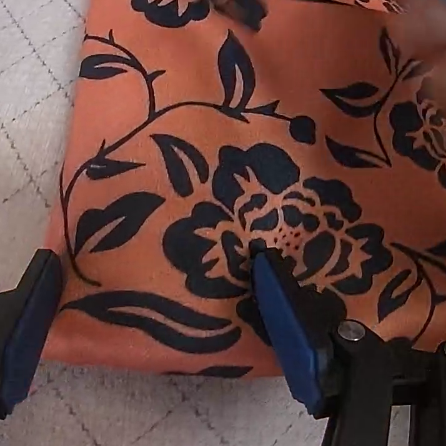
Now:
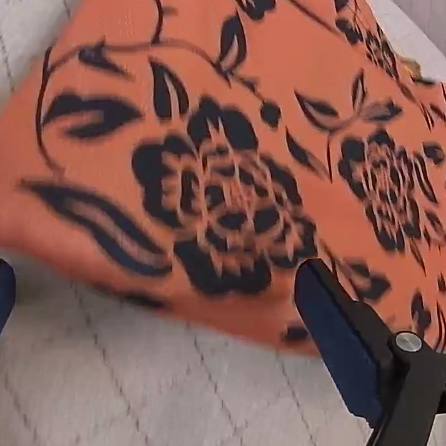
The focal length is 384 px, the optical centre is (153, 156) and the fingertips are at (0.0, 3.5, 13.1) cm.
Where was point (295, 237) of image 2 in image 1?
[360, 254]
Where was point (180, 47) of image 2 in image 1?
[180, 106]
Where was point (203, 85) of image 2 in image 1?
[217, 137]
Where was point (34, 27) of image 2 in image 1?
[46, 136]
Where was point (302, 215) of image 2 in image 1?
[363, 224]
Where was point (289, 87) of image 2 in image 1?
[314, 88]
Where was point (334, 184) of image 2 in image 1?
[395, 168]
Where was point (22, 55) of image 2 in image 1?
[44, 168]
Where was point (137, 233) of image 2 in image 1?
[191, 314]
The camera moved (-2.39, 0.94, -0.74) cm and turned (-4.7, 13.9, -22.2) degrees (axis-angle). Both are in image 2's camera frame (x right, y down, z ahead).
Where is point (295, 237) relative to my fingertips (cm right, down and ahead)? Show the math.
Match in image 1: (360, 254)
Lens distortion: too large to triangulate
Estimated depth ≈ 13.8 cm
Right of the camera ≈ 5.5 cm
Down from the camera ≈ 3.1 cm
From the fingertips = (right, down, depth) - fingertips = (5.5, 3.1, 13.8) - (0.0, 3.5, 13.1) = (5.5, -0.4, 0.7) cm
If I closed now, would that point be between the fingertips? no
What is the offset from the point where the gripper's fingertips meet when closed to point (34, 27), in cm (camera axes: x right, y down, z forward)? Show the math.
Match in image 1: (46, 136)
Lens distortion: too large to triangulate
Estimated depth ≈ 16.1 cm
Right of the camera ≈ -5.4 cm
Down from the camera ≈ -5.9 cm
From the fingertips = (right, down, depth) - fingertips = (-5.4, -5.9, 16.1) - (0.0, 3.5, 13.1) = (-5.4, -9.4, 3.0) cm
If I closed now, would that point be between the fingertips? no
